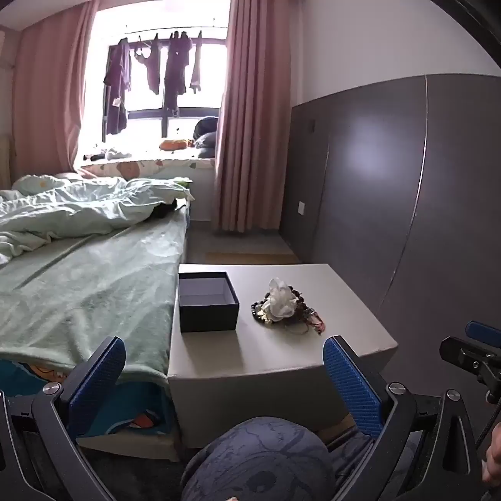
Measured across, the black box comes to 113 millimeters.
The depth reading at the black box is 397 millimeters.
